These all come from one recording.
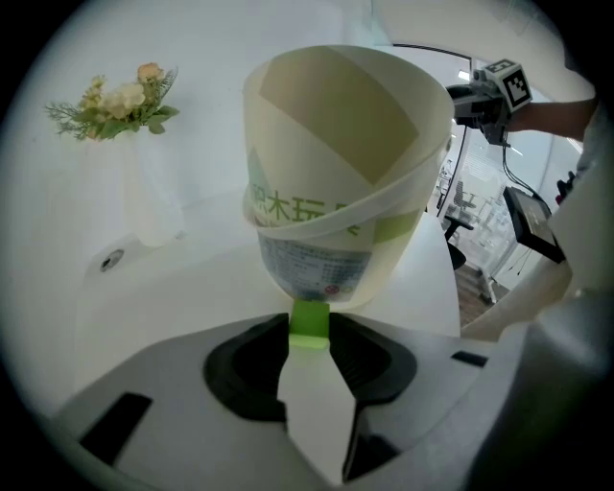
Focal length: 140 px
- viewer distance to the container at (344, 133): 5.5 centimetres
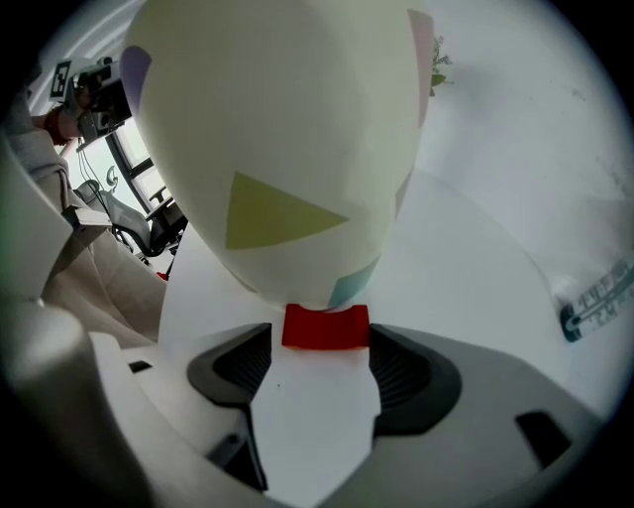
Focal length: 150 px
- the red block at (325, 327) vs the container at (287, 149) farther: the red block
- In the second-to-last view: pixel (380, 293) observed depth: 16.6 centimetres
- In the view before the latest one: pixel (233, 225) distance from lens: 26.6 centimetres
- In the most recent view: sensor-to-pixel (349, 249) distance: 7.3 centimetres
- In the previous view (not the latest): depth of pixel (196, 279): 16.6 centimetres
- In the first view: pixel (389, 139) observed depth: 5.4 centimetres
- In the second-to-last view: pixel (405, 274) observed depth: 19.3 centimetres
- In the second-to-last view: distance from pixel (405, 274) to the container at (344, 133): 21.4 centimetres
